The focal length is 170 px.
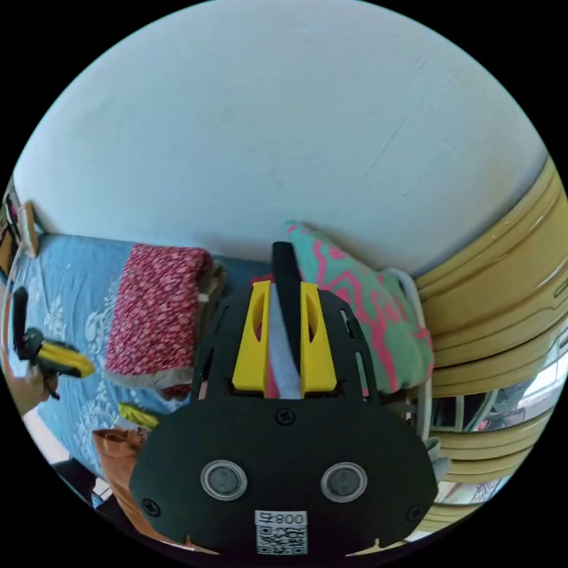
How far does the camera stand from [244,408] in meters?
0.047

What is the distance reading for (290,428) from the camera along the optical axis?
0.042 metres

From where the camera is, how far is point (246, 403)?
48 mm

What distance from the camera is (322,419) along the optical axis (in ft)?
0.145

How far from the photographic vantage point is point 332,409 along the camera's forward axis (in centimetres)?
4.7

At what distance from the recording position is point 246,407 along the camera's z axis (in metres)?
0.047

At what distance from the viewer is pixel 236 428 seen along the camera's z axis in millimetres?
41

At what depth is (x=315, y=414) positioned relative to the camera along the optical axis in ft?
0.150

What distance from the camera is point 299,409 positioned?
0.047m
